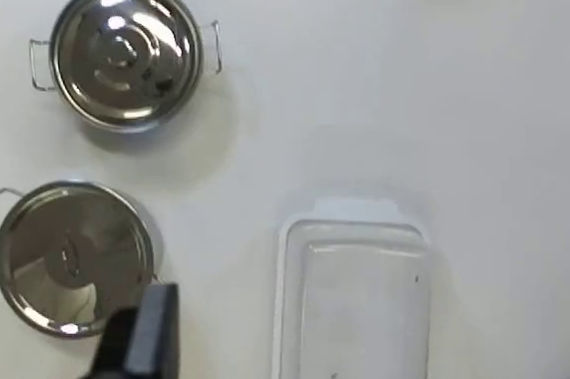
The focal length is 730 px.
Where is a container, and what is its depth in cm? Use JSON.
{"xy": [362, 349], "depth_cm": 51.8}
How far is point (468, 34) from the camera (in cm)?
50.2
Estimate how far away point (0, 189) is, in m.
0.534
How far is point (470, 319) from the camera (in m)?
0.514
